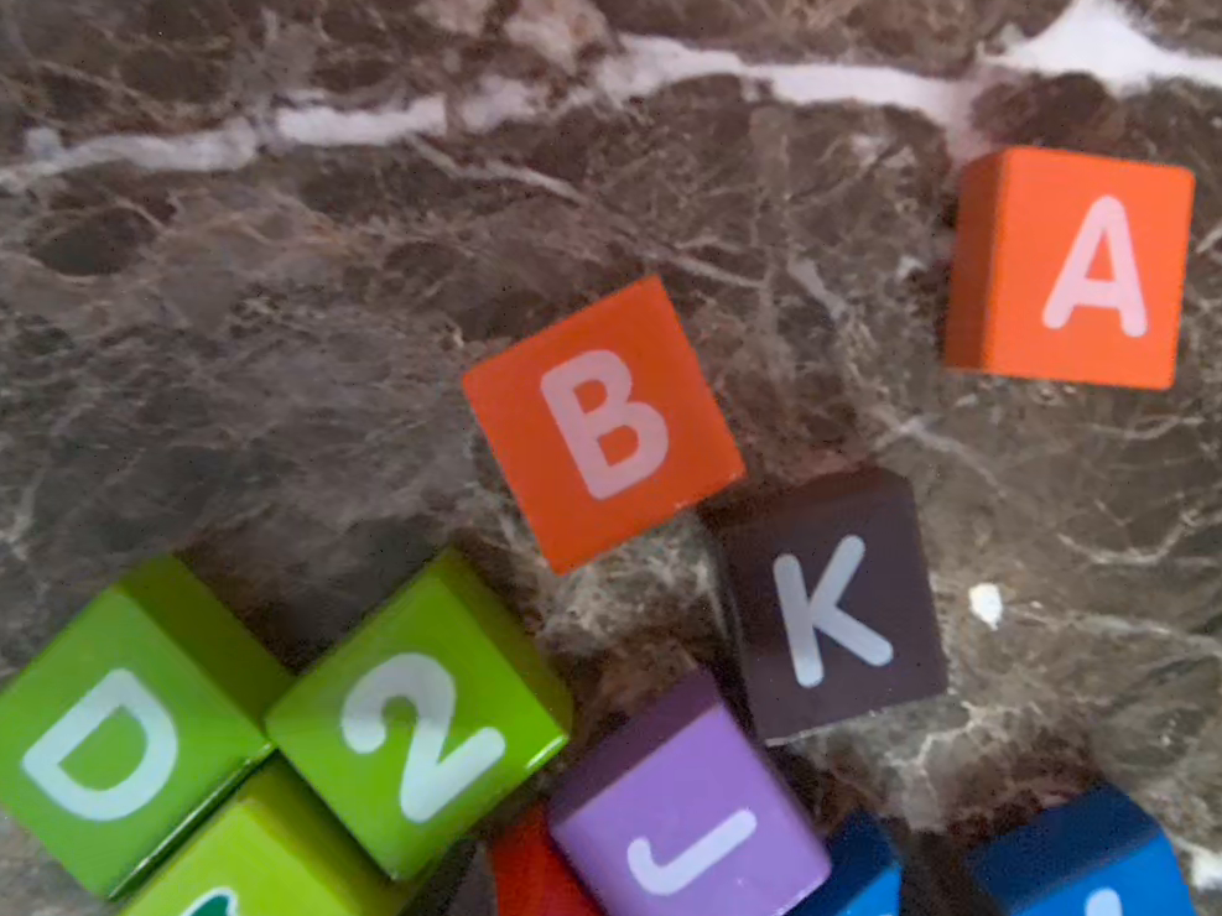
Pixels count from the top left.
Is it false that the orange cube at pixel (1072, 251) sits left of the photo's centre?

yes

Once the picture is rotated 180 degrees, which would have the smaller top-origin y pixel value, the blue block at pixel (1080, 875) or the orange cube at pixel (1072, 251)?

the blue block

